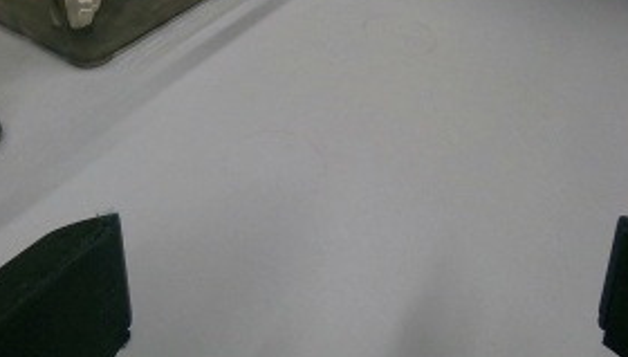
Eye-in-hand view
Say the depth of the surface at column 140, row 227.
It's roughly 162 millimeters from the lens.
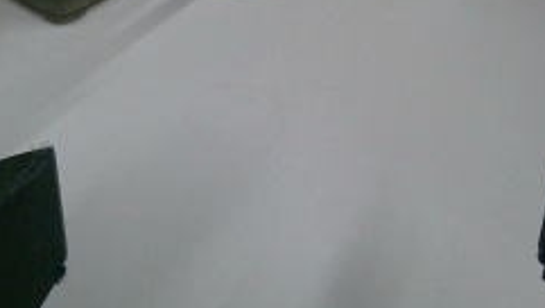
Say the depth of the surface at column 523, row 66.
It's roughly 248 millimeters from the lens.
